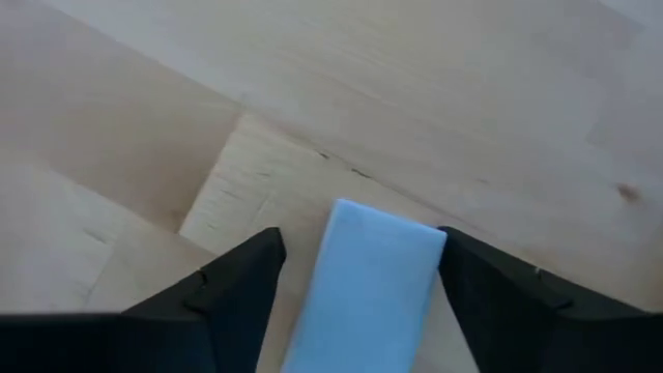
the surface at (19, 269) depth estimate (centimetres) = 10.1
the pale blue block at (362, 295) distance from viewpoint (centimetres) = 9.4
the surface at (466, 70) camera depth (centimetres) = 11.3
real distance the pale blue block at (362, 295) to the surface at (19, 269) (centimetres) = 10.4
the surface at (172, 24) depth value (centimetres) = 10.8
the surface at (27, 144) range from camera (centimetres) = 10.3
